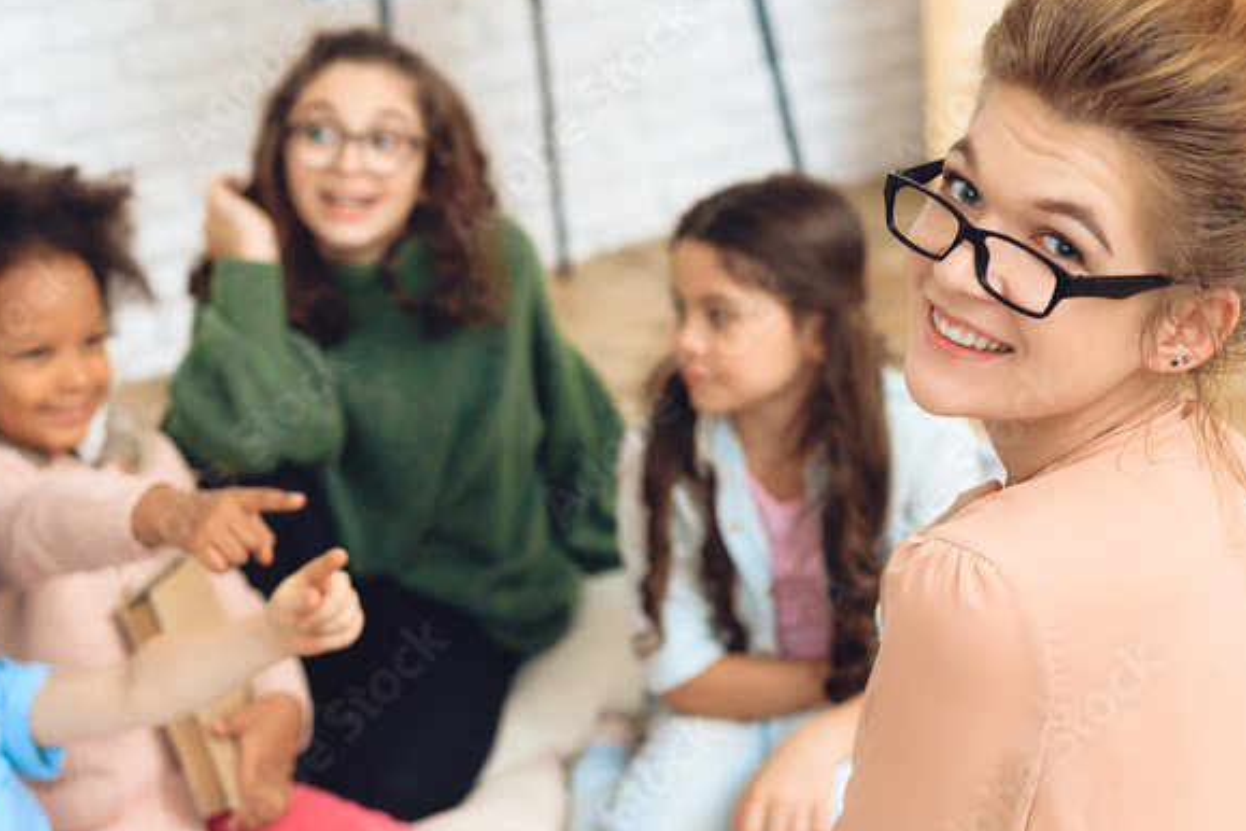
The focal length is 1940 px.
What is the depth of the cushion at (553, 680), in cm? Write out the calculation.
Edge pixels: (632, 579), (481, 778)
Real span ≈ 26.7 cm
Apparent span = √((632 - 481)² + (778 - 579)²) = 250 px
Depth = focal length × real span / apparent span = 1940 × 26.7 / 250 = 207.2 cm
